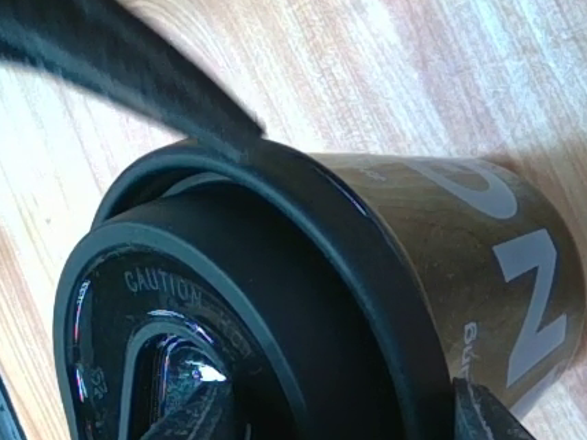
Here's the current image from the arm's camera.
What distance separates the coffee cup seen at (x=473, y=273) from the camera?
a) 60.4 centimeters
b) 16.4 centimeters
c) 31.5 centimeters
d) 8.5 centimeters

b) 16.4 centimeters

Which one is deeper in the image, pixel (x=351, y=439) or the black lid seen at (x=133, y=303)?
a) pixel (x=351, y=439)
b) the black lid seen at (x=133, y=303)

b) the black lid seen at (x=133, y=303)

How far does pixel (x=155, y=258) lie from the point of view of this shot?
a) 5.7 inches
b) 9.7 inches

a) 5.7 inches

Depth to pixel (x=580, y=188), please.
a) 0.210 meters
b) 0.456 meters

a) 0.210 meters

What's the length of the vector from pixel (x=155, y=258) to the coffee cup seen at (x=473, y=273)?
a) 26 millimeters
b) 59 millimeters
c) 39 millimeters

b) 59 millimeters

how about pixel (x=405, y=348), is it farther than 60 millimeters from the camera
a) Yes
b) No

a) Yes

